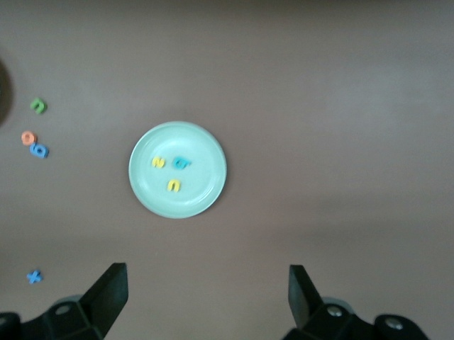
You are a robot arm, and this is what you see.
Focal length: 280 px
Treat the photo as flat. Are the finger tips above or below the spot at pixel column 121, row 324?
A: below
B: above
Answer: B
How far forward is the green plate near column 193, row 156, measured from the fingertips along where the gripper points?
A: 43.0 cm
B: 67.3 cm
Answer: A
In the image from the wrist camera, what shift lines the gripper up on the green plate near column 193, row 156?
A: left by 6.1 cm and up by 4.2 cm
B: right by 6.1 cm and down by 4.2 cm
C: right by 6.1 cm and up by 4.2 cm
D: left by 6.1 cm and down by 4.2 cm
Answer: A
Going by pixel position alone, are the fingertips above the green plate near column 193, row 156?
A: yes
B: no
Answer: B
